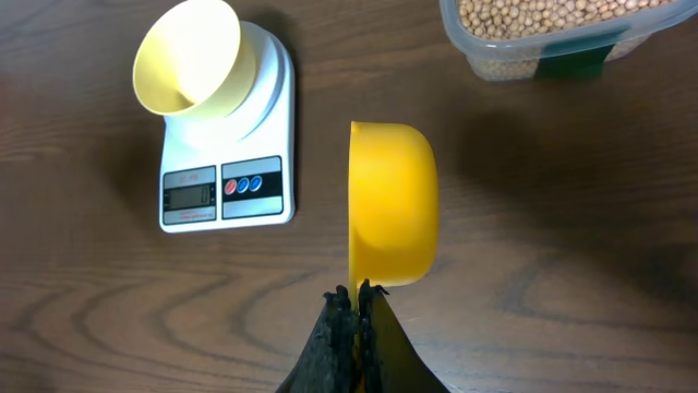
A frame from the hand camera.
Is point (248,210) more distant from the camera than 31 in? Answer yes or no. no
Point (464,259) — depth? It's roughly 10.9 in from the lens.
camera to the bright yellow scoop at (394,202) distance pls Around 3.9 in.
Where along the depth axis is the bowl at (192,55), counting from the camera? Approximately 13.8 in.
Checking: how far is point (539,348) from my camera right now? Approximately 9.7 in.
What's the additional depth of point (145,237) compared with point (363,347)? By about 12.6 in.
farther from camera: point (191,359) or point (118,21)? The farther one is point (118,21).
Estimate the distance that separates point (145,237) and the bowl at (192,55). approx 7.9 in
